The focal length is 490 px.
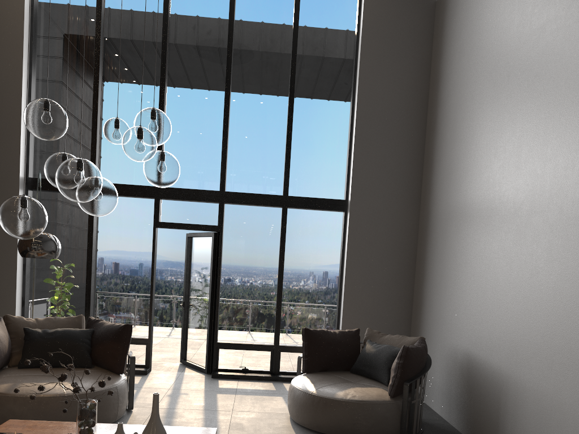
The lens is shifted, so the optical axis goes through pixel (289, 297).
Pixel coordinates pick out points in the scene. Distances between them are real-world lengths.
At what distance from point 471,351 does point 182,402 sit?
3073 millimetres

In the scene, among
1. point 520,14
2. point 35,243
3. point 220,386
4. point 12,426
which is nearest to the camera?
point 12,426

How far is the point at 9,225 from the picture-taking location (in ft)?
8.50

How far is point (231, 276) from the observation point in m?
6.84

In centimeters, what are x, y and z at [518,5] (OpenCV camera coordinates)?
(199, -253, 430)

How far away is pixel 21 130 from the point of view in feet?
20.7

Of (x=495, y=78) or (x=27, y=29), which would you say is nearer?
(x=495, y=78)

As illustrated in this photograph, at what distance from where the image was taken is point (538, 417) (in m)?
3.64

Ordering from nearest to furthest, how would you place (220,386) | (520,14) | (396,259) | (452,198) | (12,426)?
(12,426), (520,14), (452,198), (220,386), (396,259)

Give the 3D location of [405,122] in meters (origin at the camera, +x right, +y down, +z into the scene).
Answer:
(1.54, -2.32, 6.58)

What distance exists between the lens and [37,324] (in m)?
5.10

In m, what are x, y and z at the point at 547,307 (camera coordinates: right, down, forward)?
(1.88, 0.07, 3.61)

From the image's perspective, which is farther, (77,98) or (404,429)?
(77,98)

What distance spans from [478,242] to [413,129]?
8.12 feet

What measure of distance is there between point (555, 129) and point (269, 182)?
12.7ft

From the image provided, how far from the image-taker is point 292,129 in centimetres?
666

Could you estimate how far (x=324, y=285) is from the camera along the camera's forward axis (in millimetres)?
6926

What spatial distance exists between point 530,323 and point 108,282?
5236 millimetres

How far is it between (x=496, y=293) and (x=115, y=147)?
5.13 m

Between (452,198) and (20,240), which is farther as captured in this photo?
(452,198)

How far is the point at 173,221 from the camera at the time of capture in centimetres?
675

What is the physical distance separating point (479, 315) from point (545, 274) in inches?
43.6

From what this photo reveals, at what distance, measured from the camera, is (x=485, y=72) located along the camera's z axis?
4.88 metres
